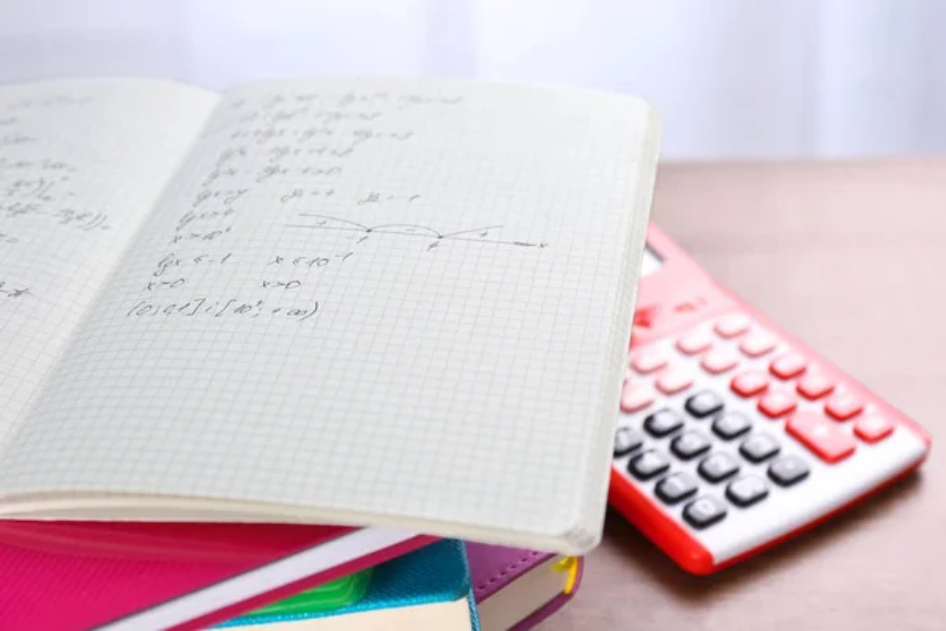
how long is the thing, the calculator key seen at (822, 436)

22 mm

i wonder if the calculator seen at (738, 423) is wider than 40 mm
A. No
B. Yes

B.

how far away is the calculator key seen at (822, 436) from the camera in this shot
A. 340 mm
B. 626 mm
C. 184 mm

B.

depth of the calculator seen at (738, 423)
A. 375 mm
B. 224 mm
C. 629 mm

C.

